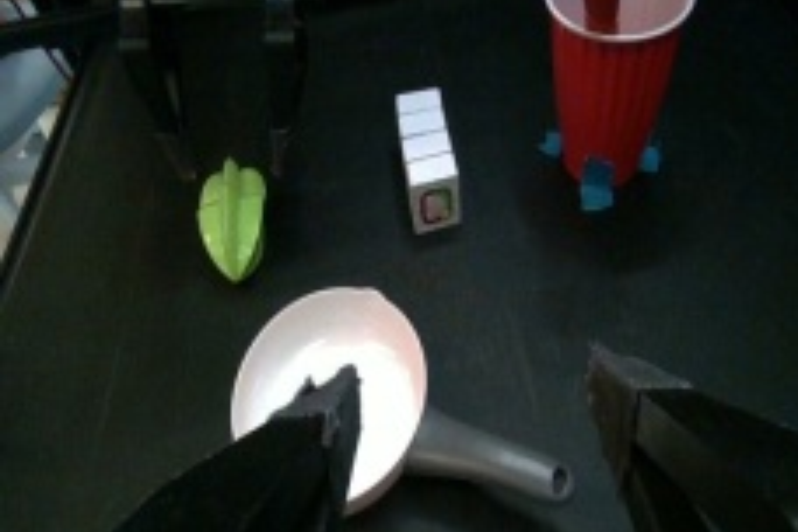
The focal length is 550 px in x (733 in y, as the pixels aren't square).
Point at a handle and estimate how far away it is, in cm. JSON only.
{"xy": [484, 456], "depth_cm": 30.0}
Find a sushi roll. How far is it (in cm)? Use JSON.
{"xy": [428, 159], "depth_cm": 40.7}
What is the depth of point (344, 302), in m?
0.367
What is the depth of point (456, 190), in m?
0.406
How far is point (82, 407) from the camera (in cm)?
37.4
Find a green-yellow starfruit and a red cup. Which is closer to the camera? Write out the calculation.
Green-yellow starfruit: at (239, 215), depth ≈ 41.1 cm
Red cup: at (614, 47), depth ≈ 34.2 cm
Comparison: 34.2 < 41.1
Closer to the camera: red cup
